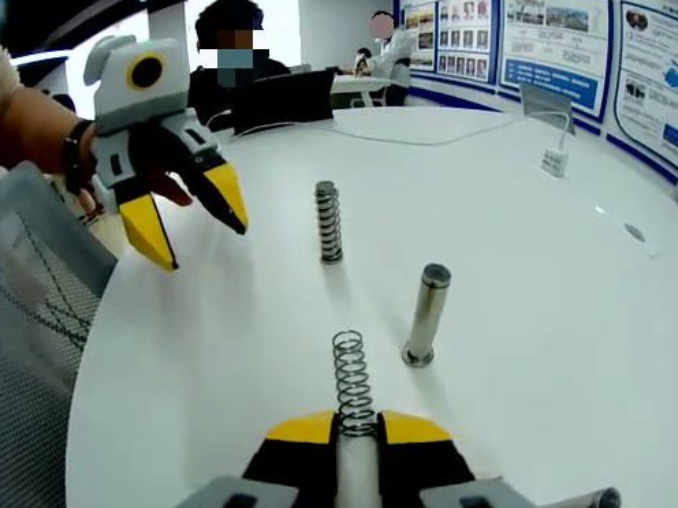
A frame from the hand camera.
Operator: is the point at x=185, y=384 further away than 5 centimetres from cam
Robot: yes
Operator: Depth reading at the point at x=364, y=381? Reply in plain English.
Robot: In camera coordinates, the point at x=364, y=381 has a depth of 13.0 centimetres.
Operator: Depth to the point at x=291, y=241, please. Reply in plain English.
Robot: Relative to the camera, the point at x=291, y=241 sits at a depth of 22.9 centimetres.
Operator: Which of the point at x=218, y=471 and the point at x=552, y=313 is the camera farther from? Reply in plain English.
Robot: Of the point at x=218, y=471 and the point at x=552, y=313, the more distant from the viewpoint is the point at x=552, y=313.
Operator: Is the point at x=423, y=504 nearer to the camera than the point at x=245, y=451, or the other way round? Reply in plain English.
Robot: Of the point at x=423, y=504 and the point at x=245, y=451, the one nearer the lens is the point at x=423, y=504.
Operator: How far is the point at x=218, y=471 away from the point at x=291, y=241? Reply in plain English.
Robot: From the point at x=218, y=471 to the point at x=291, y=241 it is 17.3 centimetres.
